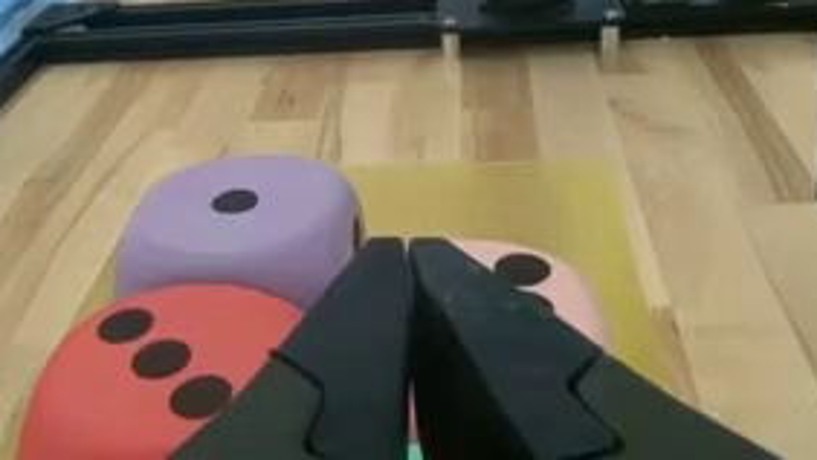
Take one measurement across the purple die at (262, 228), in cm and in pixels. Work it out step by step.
Real size: about 8.0 cm
Endpoints: (131, 220), (356, 235)
Size in pixels = sqrt((356 - 131)^2 + (235 - 220)^2) = 225 px
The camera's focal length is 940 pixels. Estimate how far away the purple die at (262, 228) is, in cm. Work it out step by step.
Depth = focal length * real size / size in pixels = 940 * 8.0 / 225 = 33.4 cm
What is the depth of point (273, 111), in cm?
59.8
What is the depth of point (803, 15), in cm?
62.3
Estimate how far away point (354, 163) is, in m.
0.528
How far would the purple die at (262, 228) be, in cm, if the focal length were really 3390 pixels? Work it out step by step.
Depth = focal length * real size / size in pixels = 3390 * 8.0 / 225 = 120.5 cm
